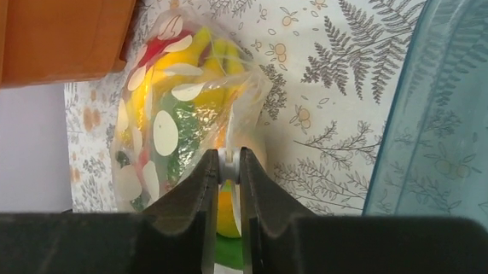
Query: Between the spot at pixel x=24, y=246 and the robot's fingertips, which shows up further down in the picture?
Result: the spot at pixel x=24, y=246
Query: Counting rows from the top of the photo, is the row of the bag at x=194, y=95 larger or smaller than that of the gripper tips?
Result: smaller
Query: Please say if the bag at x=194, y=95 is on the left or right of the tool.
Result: left
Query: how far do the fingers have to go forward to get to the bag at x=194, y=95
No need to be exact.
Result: ~73 mm
